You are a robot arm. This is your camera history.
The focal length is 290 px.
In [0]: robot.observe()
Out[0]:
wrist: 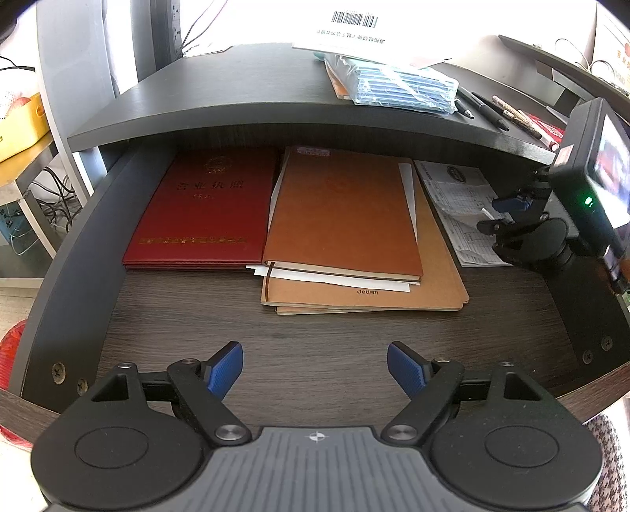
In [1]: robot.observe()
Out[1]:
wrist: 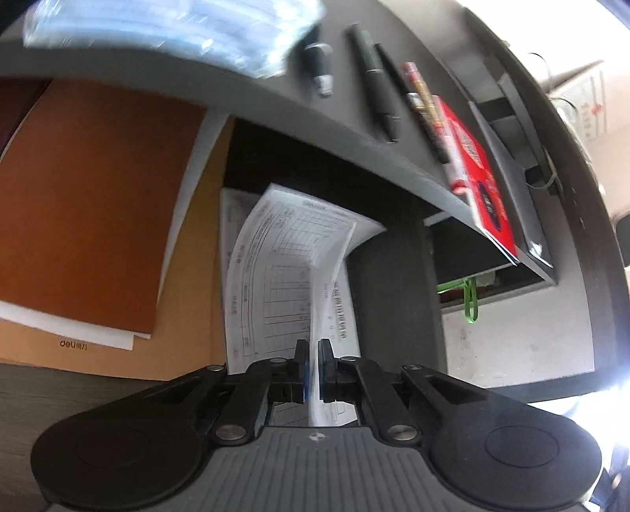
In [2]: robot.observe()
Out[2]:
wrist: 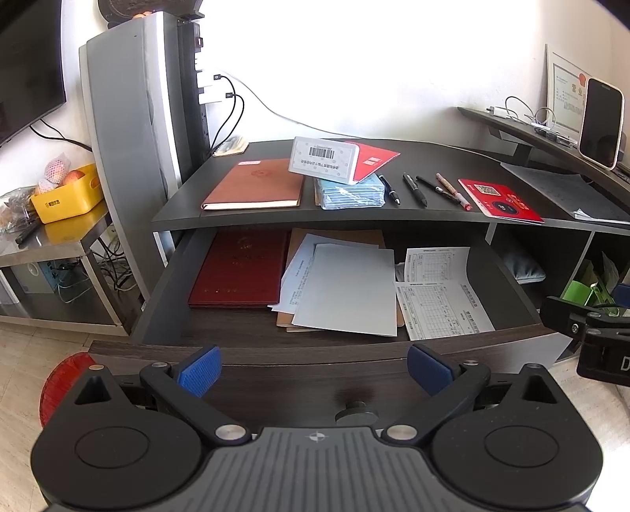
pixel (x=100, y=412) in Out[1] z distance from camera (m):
0.057
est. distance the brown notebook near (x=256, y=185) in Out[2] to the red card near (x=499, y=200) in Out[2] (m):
0.462
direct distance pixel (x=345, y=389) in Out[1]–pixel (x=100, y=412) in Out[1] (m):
0.080
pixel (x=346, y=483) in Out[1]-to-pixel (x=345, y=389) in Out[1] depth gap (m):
0.052
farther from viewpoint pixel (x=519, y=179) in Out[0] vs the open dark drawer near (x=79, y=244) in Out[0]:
pixel (x=519, y=179) in Out[0]
